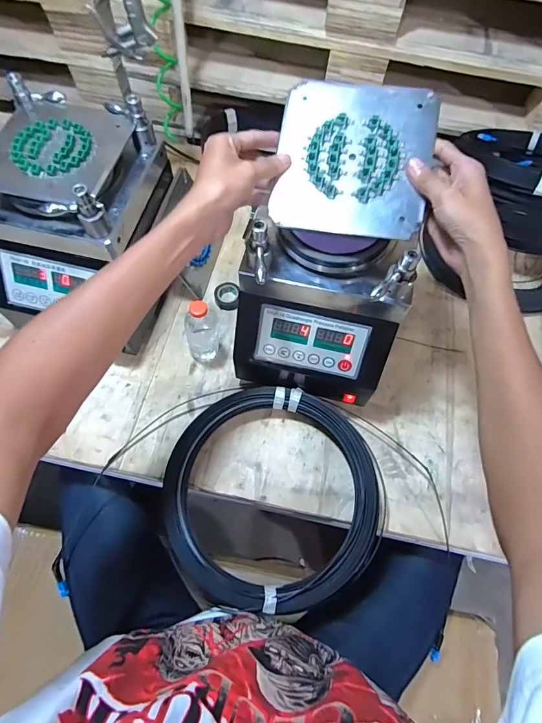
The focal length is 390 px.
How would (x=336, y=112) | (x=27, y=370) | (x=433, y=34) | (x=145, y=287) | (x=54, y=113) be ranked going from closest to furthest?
(x=27, y=370), (x=145, y=287), (x=336, y=112), (x=54, y=113), (x=433, y=34)

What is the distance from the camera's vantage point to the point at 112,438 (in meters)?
0.648

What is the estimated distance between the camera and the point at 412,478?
2.056ft

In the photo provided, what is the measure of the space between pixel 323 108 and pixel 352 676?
1.862ft

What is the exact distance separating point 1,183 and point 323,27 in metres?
0.664

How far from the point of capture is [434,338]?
0.732 metres

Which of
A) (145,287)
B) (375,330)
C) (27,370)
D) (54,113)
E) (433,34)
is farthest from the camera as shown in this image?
(433,34)

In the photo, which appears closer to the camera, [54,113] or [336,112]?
[336,112]

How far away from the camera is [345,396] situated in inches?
24.60

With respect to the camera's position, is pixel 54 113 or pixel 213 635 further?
pixel 54 113

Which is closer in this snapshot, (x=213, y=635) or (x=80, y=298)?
(x=80, y=298)

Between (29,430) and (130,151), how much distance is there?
1.520ft

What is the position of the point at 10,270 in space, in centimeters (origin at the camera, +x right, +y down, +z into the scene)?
(-38.7, -13.5, 58.2)

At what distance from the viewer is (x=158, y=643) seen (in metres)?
0.334

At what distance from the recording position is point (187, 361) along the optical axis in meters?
0.704

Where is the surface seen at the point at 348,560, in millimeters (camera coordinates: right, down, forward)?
(108, 276, 545)

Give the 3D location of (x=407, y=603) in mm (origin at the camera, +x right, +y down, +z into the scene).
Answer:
(208, 370, 600)

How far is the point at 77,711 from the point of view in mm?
239

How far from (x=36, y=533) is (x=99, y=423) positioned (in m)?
0.259

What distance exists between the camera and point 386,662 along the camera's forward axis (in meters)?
0.558

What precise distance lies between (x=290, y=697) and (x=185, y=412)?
1.402 feet

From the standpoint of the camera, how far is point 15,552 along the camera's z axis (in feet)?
2.226

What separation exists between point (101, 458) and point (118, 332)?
0.358 m
